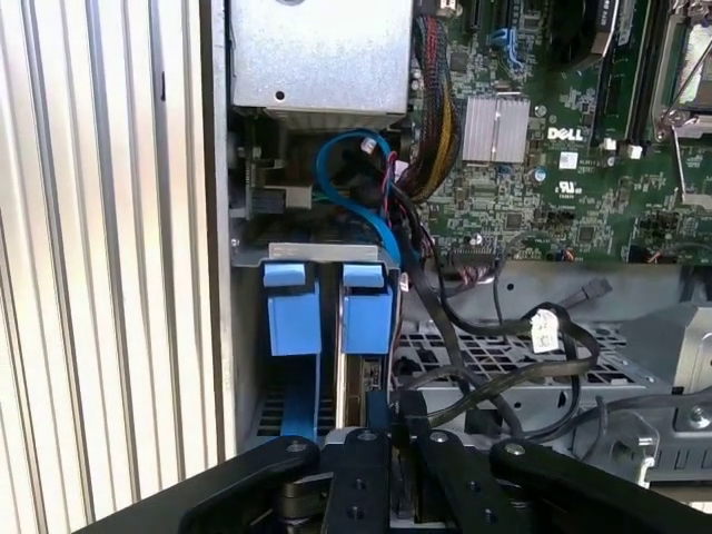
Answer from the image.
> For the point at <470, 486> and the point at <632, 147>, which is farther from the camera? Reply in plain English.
The point at <632, 147> is deeper.
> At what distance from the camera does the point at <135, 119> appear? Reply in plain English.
Maybe 30.8cm.
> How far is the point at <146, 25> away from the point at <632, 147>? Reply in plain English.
Around 34.1cm.
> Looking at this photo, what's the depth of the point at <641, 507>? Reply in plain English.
8.0cm, roughly.
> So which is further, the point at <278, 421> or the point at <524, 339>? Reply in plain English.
Probably the point at <524, 339>.
